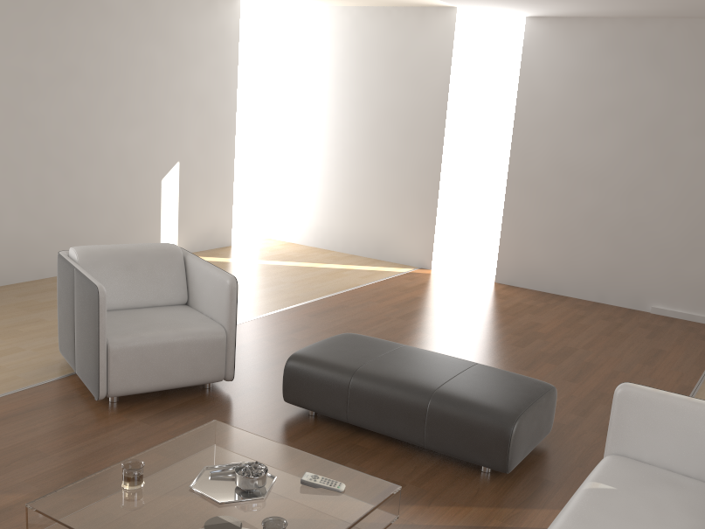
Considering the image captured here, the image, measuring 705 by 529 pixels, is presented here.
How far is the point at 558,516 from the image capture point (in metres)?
2.53

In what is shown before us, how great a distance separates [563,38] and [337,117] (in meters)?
2.52

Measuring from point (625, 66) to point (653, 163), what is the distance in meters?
0.87

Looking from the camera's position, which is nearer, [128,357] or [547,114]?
[128,357]

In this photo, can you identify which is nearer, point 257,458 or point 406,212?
point 257,458

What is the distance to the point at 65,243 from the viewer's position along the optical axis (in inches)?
262

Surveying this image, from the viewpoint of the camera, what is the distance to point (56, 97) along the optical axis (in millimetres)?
6349

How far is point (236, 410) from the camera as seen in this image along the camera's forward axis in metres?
4.11

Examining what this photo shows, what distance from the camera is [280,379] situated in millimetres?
4614

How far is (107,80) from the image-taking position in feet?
22.2

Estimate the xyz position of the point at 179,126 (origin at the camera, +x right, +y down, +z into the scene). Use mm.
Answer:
(-1675, -1335, 7557)

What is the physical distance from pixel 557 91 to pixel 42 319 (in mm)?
4790

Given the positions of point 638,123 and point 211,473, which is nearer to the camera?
point 211,473

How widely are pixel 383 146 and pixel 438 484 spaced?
5192 millimetres

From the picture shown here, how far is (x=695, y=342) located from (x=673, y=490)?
3.67 meters

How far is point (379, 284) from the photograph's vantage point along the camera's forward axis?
23.7 ft

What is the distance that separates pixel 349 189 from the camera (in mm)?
8430

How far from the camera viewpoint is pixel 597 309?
6.90 metres

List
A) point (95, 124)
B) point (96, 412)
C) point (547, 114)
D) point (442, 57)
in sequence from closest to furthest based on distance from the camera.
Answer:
point (96, 412)
point (95, 124)
point (547, 114)
point (442, 57)

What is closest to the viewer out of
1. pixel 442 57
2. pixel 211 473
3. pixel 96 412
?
pixel 211 473

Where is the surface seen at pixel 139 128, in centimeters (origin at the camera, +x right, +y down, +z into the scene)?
(-195, -124, 714)

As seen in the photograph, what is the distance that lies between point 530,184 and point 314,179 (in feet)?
8.21

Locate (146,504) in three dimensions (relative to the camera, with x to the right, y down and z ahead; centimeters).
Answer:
(-68, 79, 254)
